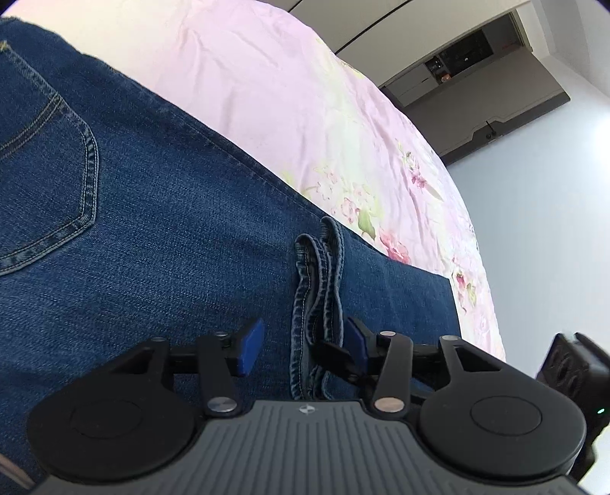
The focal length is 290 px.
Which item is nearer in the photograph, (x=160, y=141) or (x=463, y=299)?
(x=160, y=141)

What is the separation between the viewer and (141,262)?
13.3 cm

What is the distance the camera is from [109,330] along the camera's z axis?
10.9cm

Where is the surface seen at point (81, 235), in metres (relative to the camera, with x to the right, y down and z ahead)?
(-0.118, -0.011, 0.109)

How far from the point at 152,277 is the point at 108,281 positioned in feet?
0.09

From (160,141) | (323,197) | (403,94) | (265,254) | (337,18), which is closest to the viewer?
(160,141)

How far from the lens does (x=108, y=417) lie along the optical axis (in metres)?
0.05

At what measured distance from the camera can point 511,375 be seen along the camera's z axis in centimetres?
6.2

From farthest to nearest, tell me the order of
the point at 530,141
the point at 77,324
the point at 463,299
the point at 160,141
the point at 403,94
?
1. the point at 403,94
2. the point at 530,141
3. the point at 463,299
4. the point at 160,141
5. the point at 77,324

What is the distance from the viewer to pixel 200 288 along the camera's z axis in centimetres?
15.7

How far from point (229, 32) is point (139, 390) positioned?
420 mm

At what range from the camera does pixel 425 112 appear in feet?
8.18

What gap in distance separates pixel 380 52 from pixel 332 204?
1.79 metres

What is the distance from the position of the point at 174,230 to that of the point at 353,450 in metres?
0.15

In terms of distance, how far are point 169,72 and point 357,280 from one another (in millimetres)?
272

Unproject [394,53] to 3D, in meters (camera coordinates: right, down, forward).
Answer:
(0.549, -1.358, 1.477)

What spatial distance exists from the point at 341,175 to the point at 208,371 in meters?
0.31

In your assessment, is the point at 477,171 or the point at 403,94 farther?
the point at 403,94

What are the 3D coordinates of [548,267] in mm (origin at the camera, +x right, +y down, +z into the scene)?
(1734, 81, 1545)

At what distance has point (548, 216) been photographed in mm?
1616

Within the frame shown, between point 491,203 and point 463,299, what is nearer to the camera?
point 463,299

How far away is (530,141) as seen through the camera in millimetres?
1797

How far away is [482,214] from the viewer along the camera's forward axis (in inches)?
82.44
